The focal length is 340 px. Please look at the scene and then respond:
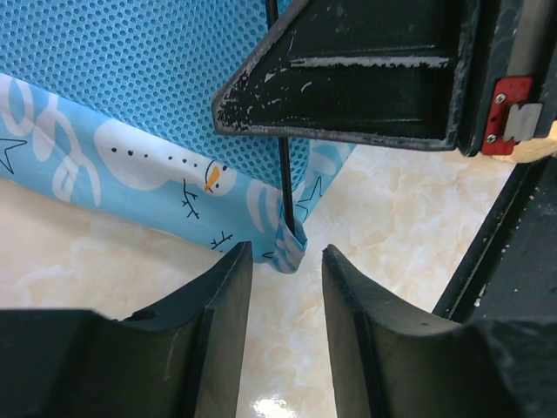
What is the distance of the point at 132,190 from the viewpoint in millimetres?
156

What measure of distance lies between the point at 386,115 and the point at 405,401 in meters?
0.082

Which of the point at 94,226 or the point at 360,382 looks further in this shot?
the point at 94,226

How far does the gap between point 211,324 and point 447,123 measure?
8.0 centimetres

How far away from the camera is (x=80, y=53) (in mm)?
143

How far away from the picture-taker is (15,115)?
0.139 meters

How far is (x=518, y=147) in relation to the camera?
0.243 m

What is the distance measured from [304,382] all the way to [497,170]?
212 millimetres

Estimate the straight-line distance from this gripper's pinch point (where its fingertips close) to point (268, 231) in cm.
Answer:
1.8

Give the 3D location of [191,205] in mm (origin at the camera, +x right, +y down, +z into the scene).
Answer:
(-43, -2, 160)

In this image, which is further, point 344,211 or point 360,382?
point 344,211

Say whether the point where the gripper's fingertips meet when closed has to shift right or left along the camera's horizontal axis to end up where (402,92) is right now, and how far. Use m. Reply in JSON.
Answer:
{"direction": "right", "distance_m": 0.035}

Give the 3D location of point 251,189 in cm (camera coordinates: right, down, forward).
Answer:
(-1.4, -0.9, 15.4)

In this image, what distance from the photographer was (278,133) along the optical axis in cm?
11.9

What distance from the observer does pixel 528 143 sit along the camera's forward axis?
0.236 meters

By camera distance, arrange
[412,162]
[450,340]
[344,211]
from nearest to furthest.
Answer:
[450,340] → [344,211] → [412,162]

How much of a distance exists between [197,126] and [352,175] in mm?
117

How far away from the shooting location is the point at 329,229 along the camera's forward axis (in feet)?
0.706

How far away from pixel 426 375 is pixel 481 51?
0.074 m

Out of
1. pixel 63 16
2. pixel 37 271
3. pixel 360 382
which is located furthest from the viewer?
pixel 37 271

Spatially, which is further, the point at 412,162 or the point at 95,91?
the point at 412,162

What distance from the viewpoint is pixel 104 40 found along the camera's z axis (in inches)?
5.72

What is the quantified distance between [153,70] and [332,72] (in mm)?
88

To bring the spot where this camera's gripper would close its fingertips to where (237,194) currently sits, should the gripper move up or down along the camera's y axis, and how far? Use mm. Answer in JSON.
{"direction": "up", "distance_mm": 26}

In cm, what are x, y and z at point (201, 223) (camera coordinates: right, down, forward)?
(-3.9, 0.7, 16.5)

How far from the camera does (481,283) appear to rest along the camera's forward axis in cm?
22.7

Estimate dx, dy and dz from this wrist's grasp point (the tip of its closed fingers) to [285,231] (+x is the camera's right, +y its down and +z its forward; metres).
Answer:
(0.000, -0.010, 0.003)
